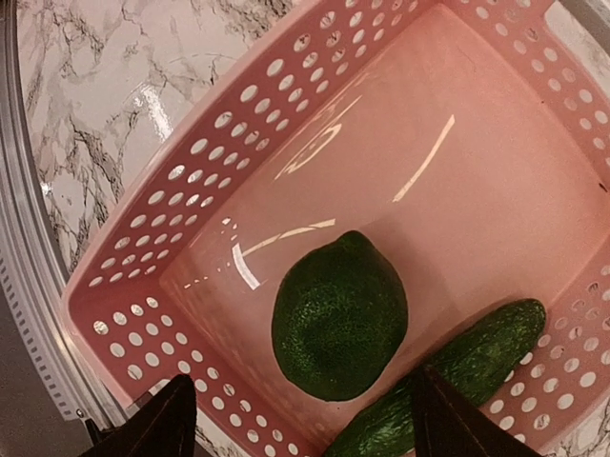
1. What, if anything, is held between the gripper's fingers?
Nothing is visibly held.
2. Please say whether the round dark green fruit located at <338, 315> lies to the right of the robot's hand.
yes
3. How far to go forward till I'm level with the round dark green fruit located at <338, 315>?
0.041 m
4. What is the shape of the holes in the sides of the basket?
The holes are round to oval in shape.
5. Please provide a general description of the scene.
A pink plastic basket with perforated sides rests on a marble-patterned surface and contains two dark green items, one rounded and one elongated. A metal rail runs along the left side of the view, and two dark gripper fingers appear at the bottom edge.
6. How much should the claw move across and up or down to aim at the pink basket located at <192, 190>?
0.052 m to the left, then 0.035 m up
